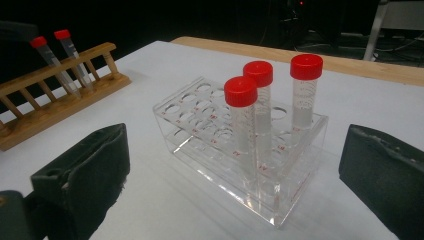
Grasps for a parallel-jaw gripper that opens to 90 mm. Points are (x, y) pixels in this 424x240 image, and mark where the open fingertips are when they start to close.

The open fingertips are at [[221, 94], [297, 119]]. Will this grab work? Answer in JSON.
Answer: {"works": true}

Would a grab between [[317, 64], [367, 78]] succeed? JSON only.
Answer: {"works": false, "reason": "misses"}

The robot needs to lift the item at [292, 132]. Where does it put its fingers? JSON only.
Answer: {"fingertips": [[280, 88], [332, 105]]}

